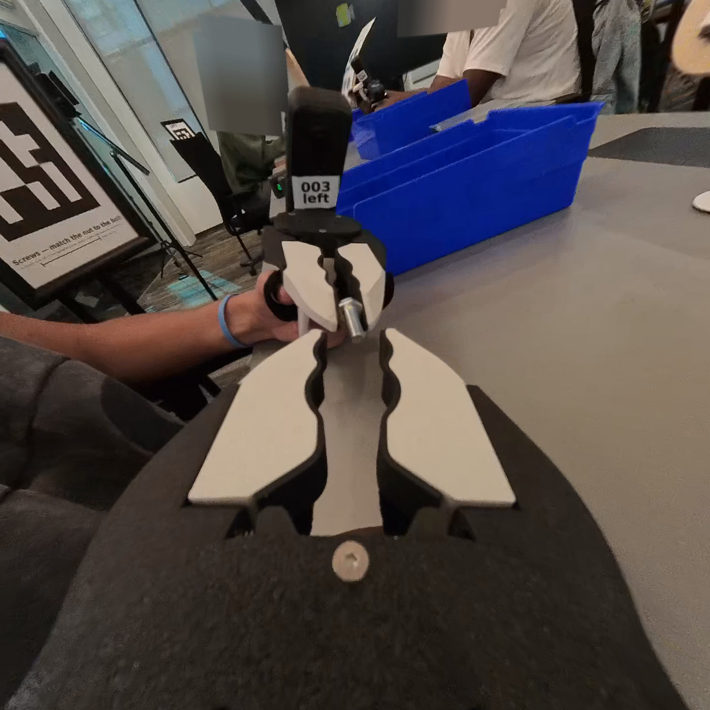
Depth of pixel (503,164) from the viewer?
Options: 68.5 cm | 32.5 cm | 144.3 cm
32.5 cm
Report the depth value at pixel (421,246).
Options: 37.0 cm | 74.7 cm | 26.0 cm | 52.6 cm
37.0 cm
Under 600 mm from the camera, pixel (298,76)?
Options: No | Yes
No
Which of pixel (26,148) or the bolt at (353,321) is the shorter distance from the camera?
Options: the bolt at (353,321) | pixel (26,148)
the bolt at (353,321)
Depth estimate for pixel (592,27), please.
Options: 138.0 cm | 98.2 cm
98.2 cm
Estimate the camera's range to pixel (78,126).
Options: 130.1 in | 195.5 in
130.1 in
